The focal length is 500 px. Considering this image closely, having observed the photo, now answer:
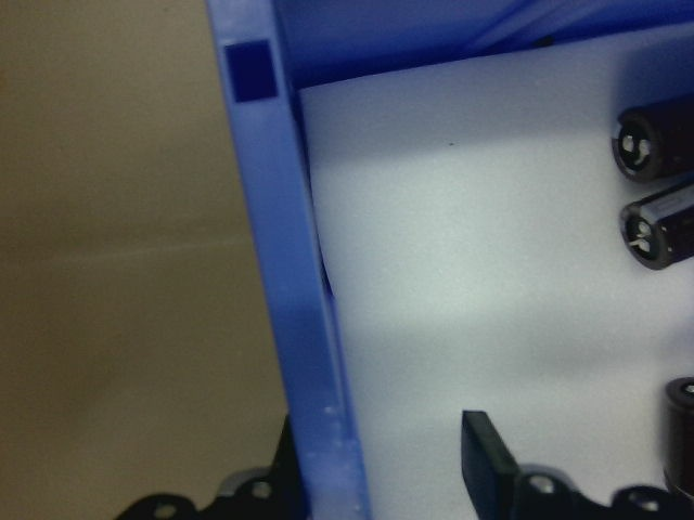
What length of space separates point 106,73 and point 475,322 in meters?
0.195

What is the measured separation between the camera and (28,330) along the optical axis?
0.756ft

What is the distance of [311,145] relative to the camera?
0.687 feet

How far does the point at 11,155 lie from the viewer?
216mm

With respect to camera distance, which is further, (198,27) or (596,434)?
(596,434)

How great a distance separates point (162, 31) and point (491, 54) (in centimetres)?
13.9

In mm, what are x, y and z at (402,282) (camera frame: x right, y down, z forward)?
(23, 10, 223)

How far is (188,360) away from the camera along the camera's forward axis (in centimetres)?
23.8

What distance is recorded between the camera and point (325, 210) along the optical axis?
8.46 inches

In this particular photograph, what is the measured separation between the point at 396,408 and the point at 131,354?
0.127 m

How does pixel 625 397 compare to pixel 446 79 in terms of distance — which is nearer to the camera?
pixel 446 79

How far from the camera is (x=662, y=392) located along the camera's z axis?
0.795 ft

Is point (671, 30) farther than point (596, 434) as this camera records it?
No

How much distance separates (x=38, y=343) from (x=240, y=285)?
9.7 cm

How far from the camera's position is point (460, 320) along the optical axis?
0.229m

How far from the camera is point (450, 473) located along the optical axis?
0.795ft

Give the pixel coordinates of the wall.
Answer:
[308,358]

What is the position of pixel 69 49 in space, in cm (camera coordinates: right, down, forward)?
(-11.9, -8.9, 21.0)
